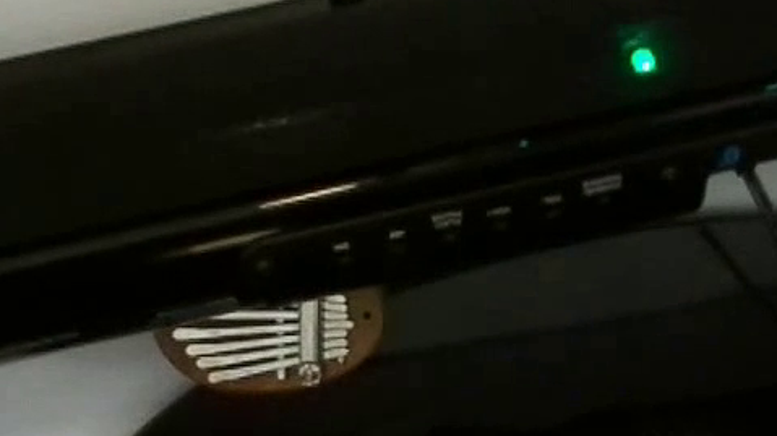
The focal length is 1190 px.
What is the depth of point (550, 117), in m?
0.29
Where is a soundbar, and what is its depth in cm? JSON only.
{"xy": [20, 170], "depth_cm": 29.3}
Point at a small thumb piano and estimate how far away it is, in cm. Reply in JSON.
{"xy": [263, 344], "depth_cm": 36.0}
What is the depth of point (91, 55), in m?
0.31
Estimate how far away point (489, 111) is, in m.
0.29
